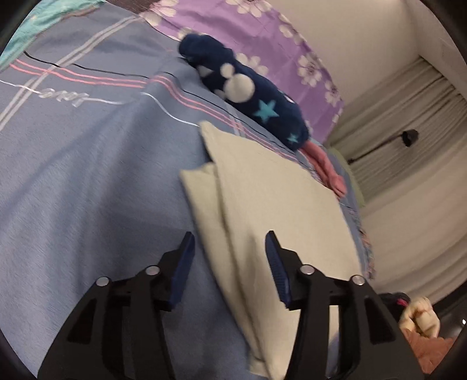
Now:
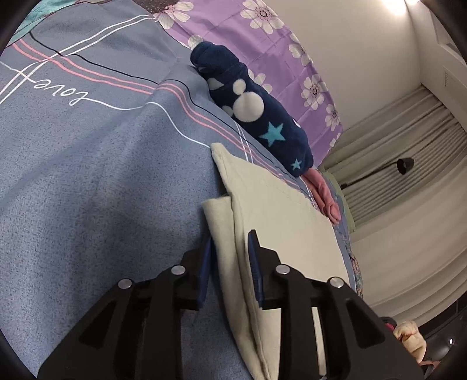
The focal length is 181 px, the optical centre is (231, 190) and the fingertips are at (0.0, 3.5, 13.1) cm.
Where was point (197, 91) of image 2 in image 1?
[186, 79]
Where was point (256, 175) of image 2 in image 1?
[248, 149]
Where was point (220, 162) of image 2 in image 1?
[208, 137]
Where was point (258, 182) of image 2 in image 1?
[251, 155]
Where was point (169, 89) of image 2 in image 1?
[158, 81]
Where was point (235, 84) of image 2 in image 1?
[222, 69]
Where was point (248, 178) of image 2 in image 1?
[240, 151]
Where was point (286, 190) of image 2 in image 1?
[283, 162]
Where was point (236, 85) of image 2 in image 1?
[224, 69]
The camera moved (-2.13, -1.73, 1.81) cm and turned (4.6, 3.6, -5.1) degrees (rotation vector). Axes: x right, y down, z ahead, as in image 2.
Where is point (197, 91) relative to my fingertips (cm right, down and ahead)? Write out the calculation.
In image 1: (186, 79)
Lens distortion: too large to triangulate
Estimated depth ~ 22.3 cm
Right of the camera ~ -4.8 cm
Down from the camera ~ -13.9 cm
From the fingertips = (right, down, depth) - fingertips = (-4.8, -13.9, 22.3) - (0.0, 3.5, 13.1) = (-4.8, -17.4, 9.2) cm
Between the fingers? no
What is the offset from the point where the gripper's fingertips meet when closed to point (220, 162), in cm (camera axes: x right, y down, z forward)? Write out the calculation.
In image 1: (208, 137)
Lens distortion: small
Without the rotation = (208, 137) rotated by (-4.6, -3.6, 5.1) degrees = (201, 150)
Disparity in x = 201 - 220 = -19 px
Pixels from centre = 201 - 231 = -30 px
Depth = (focal length * move right - pixels from centre * move ahead) / disparity = (181 * (-2.13) - (-30) * 1.81) / (-19) = (-385.53 - (-54.3)) / (-19) = -331.23 / (-19) = 17.4 cm
Right of the camera = (x - centre x) * depth / focal length = (220 - 231) * 17.4 / 181 = -1.1 cm
Down from the camera = (y - centre y) * depth / focal length = (162 - 190) * 17.4 / 181 = -2.7 cm
From the fingertips = (right, down, depth) - fingertips = (-1.1, -2.7, 17.4) - (0.0, 3.5, 13.1) = (-1.1, -6.2, 4.3) cm
Between the fingers? no
